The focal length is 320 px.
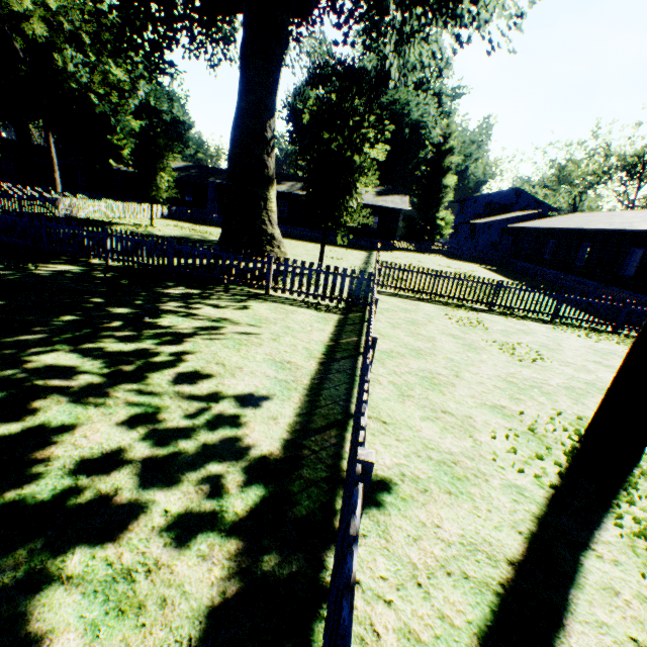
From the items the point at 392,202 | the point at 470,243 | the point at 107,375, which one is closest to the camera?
the point at 107,375

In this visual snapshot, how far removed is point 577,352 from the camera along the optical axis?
31.9 feet

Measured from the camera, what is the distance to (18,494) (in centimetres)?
296

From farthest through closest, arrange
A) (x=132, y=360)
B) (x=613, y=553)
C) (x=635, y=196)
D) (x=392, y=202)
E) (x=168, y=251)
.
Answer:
(x=635, y=196)
(x=392, y=202)
(x=168, y=251)
(x=132, y=360)
(x=613, y=553)

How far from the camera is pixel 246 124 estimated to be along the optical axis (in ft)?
49.8

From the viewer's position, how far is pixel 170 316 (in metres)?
7.68

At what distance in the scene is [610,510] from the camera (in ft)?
12.6

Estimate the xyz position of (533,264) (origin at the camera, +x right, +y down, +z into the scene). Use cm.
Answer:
(2025, -571, 3123)

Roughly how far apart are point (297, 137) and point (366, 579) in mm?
52799

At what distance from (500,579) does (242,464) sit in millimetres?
2705

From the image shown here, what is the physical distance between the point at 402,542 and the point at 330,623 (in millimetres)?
1434

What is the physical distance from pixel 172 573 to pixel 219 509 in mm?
637

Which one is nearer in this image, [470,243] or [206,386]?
[206,386]

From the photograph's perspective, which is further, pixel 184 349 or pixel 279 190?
pixel 279 190

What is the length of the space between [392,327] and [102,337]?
706 cm

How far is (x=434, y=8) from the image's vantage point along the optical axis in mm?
13555

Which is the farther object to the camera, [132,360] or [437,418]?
[132,360]

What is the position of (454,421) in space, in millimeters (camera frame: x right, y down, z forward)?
(2093, 1560, 5172)

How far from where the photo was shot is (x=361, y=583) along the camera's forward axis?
2656 mm

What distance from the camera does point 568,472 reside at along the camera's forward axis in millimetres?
4371

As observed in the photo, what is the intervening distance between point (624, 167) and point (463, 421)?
216 ft

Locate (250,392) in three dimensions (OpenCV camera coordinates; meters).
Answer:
(-1.15, 1.09, 5.10)

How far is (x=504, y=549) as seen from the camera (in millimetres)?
3141
